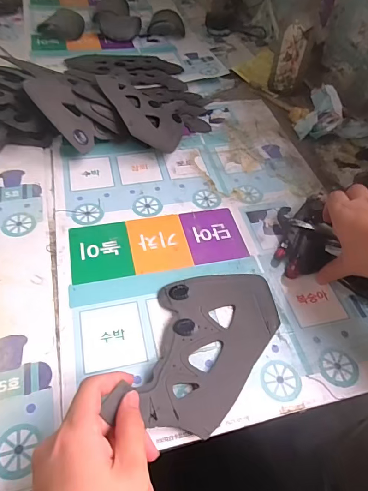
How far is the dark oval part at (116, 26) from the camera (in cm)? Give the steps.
Opposite edges: (96, 21), (140, 29)
Actual size ≈ 10.0 cm
Apparent size = √((140 − 96)² + (29 − 21)²) = 45 px
Focal length ≈ 360 px
Depth = focal length × actual size / apparent size = 360 × 10.0 / 45 = 80.0 cm
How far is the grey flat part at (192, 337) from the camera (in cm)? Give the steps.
Opposite edges: (238, 274), (158, 427)
Actual size ≈ 17.2 cm
Apparent size = √((238 − 158)² + (427 − 274)²) = 173 px
Depth = focal length × actual size / apparent size = 360 × 17.2 / 173 = 35.8 cm
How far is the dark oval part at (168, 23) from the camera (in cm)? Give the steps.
Opposite edges: (146, 30), (185, 30)
Actual size ≈ 9.0 cm
Apparent size = 185 − 146 = 39 px
Depth = focal length × actual size / apparent size = 360 × 9.0 / 39 = 83.1 cm
